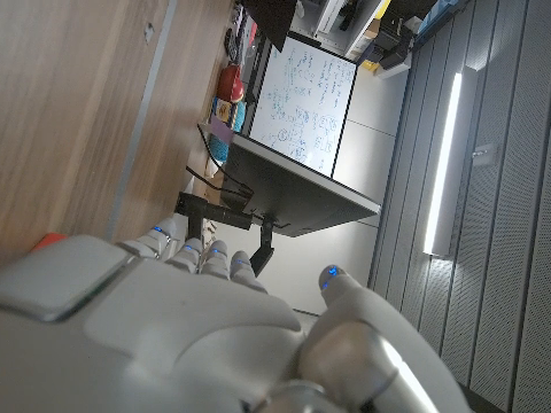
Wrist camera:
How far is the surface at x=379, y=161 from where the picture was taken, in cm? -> 253.6 centimeters.
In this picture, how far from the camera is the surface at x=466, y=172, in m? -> 1.731 meters.
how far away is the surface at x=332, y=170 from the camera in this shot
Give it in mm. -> 2199 millimeters.
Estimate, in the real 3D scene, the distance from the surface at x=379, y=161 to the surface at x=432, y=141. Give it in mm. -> 501 millimeters.
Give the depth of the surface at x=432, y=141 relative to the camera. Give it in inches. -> 82.9 inches.
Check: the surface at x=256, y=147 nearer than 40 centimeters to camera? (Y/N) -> N.
